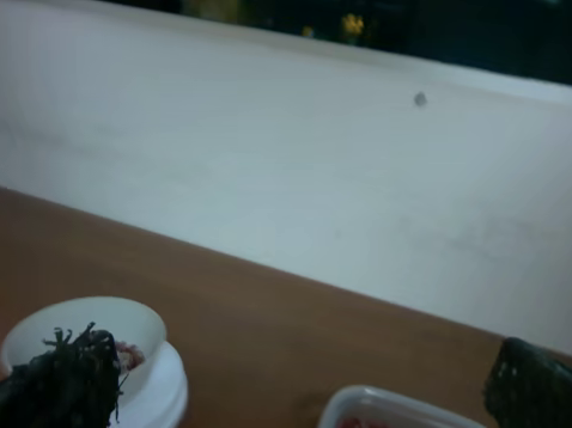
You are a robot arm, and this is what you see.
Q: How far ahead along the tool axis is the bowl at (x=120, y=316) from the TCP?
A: 23.2 centimeters
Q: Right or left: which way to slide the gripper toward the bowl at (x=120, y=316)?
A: left
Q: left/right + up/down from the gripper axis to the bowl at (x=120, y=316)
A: left 18.9 centimeters, down 18.1 centimeters
